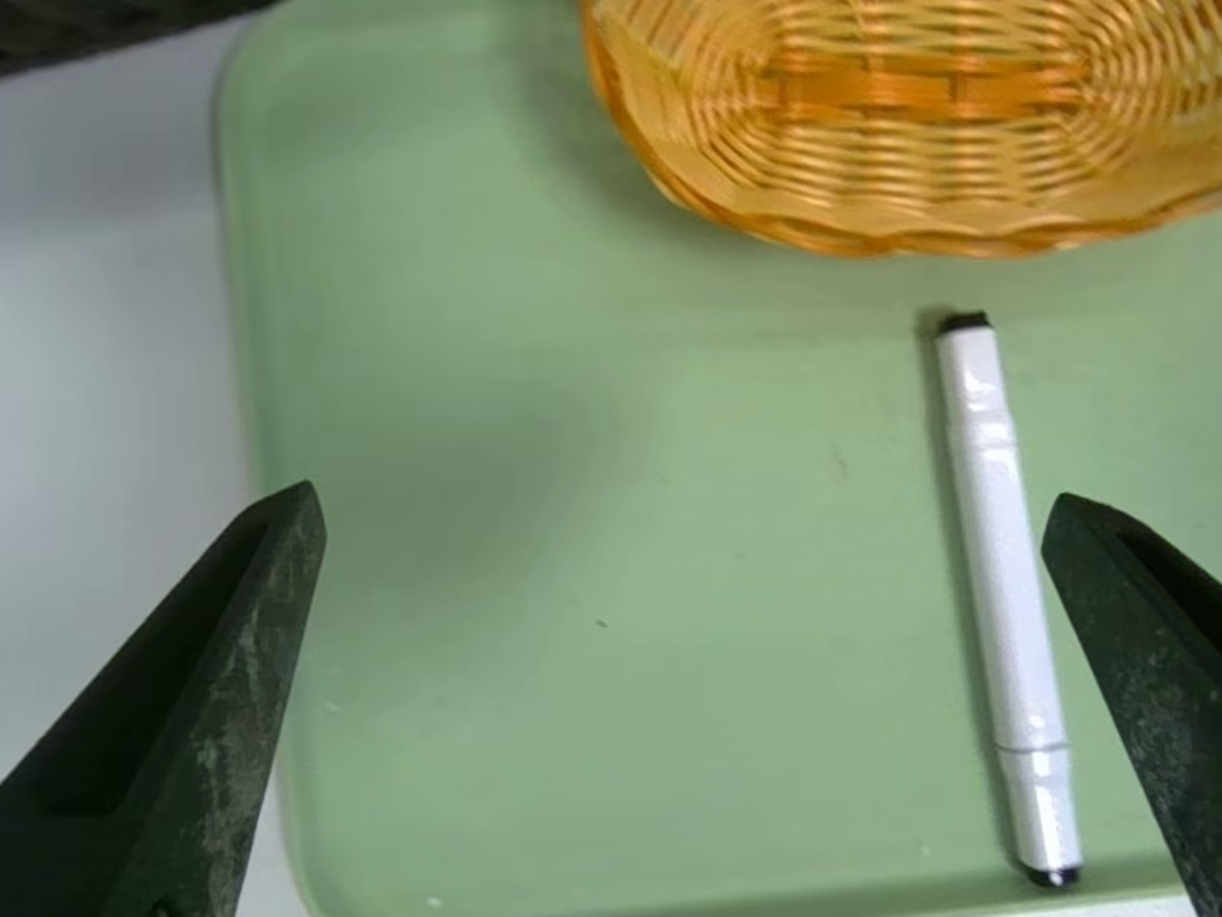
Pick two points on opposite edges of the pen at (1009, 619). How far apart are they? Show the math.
True size ≈ 15.2 cm
Endpoints: (957, 316), (1055, 885)
Apparent size = sqrt((1055 - 957)^2 + (885 - 316)^2) = 577 px
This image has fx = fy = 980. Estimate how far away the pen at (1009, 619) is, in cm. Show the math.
Distance from the camera = focal length * true size / apparent size = 980 * 15.2 / 577 = 25.8 cm
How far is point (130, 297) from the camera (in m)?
0.276
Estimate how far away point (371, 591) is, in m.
0.271
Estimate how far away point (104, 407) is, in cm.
27.5
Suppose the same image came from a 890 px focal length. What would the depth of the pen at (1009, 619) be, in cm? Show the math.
Distance from the camera = focal length * true size / apparent size = 890 * 15.2 / 577 = 23.4 cm
